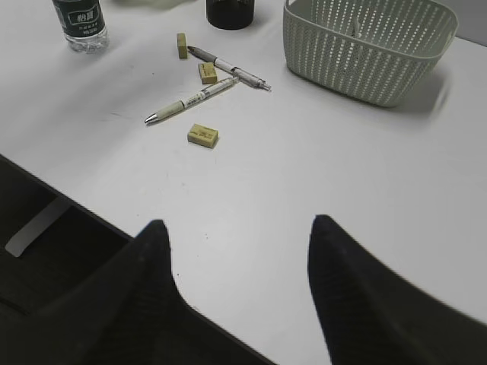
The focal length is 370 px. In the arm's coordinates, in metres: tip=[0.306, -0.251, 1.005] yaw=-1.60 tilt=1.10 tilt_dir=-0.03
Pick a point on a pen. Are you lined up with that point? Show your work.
Pen: pixel (244, 76)
Where the gripper would land if lowered vertically: below the image
Error right in the image: about 0.011 m
Error up in the image: about 0.364 m
Image right, in the arm's axes = (cos(yaw), sin(yaw)) = (cos(-1.60), sin(-1.60)) = (-0.029, -1.000)
Image up, in the arm's axes = (-sin(yaw), cos(yaw)) = (1.000, -0.029)
Move = error right * image right + error up * image up = 0.011 * (-0.029, -1.000) + 0.364 * (1.000, -0.029) = (0.364, -0.022) m
Target = tip + move = (0.306, -0.251) + (0.364, -0.022) = (0.670, -0.273) m
Length of the move = sqrt(0.364^2 + (-0.022)^2) = 0.365 m
Lined up (within 0.02 m)? 0.365 >= 0.02, so no
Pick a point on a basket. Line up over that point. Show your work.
Basket: pixel (367, 49)
Where the gripper would land if lowered vertically: below the image
Error right in the image: about 0.153 m
Error up in the image: about 0.321 m
Image right, in the arm's axes = (cos(yaw), sin(yaw)) = (cos(-1.60), sin(-1.60)) = (-0.029, -1.000)
Image up, in the arm's axes = (-sin(yaw), cos(yaw)) = (1.000, -0.029)
Move = error right * image right + error up * image up = 0.153 * (-0.029, -1.000) + 0.321 * (1.000, -0.029) = (0.317, -0.162) m
Target = tip + move = (0.306, -0.251) + (0.317, -0.162) = (0.623, -0.413) m
Length of the move = sqrt(0.317^2 + (-0.162)^2) = 0.356 m
Lined up before moving (within 0.02 m)? 0.356 >= 0.02, so no
